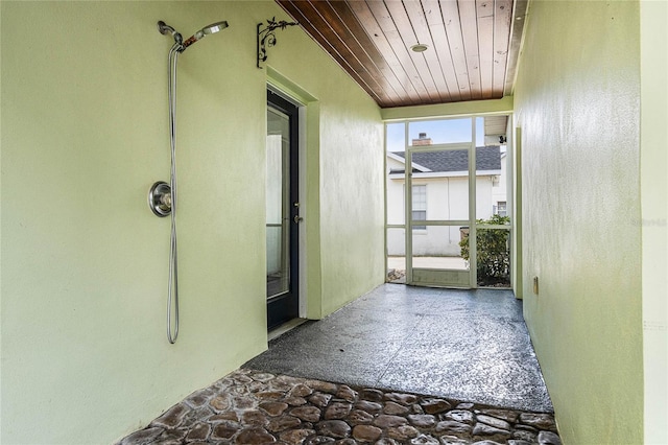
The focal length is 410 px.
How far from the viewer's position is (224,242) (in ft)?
8.59

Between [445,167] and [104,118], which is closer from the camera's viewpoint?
[104,118]

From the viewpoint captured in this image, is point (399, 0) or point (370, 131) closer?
point (399, 0)

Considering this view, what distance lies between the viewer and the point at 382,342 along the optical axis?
3.26 m

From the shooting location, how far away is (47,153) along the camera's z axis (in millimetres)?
1565

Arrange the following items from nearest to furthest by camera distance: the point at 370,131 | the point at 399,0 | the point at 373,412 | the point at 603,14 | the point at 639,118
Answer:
the point at 639,118
the point at 603,14
the point at 373,412
the point at 399,0
the point at 370,131

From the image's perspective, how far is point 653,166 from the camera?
0.86m

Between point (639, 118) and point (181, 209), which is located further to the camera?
point (181, 209)

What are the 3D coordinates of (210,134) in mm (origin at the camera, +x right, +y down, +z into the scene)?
(-749, -534, 2490)

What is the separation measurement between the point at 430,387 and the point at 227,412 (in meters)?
1.13

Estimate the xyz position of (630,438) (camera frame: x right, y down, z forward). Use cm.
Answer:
(67, 49, 93)

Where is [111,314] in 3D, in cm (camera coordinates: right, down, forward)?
(-99, 41, 183)

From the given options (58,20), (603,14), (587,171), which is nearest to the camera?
(603,14)

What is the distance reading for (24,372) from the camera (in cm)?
149

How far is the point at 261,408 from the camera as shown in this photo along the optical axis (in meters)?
2.14

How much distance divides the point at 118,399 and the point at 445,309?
3437 millimetres

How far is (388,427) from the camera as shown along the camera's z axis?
6.41 ft

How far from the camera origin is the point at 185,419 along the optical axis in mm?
2033

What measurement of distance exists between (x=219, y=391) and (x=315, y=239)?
1914mm

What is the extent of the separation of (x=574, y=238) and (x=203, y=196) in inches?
74.8

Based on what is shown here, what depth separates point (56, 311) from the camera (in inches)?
62.8

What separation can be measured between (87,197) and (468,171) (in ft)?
17.2

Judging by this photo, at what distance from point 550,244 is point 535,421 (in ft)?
2.87
